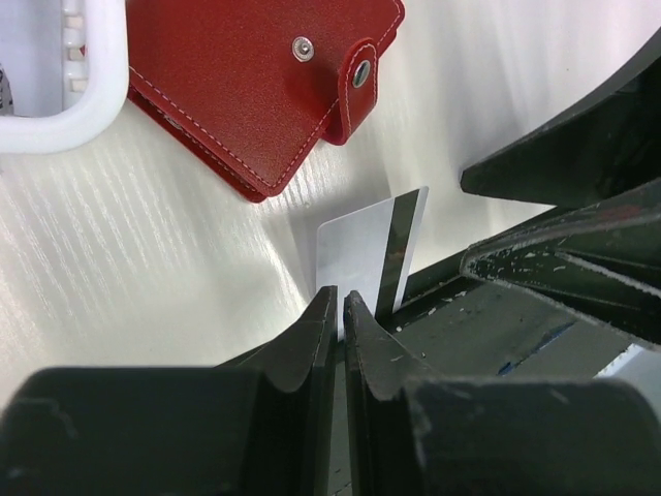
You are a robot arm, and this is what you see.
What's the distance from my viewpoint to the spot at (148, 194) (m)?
0.144 metres.
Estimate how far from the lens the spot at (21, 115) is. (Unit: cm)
12.3 centimetres.
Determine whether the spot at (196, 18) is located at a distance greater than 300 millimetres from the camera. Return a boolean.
False
